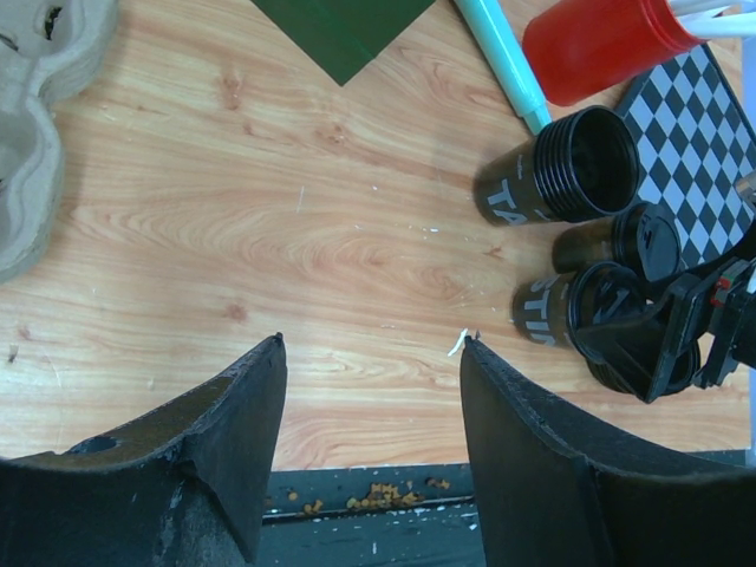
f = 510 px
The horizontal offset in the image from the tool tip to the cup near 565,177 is 14.4 cm to the right.
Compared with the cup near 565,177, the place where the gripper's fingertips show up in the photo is lower.
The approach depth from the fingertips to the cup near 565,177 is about 23.1 cm.
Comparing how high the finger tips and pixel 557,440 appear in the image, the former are higher.
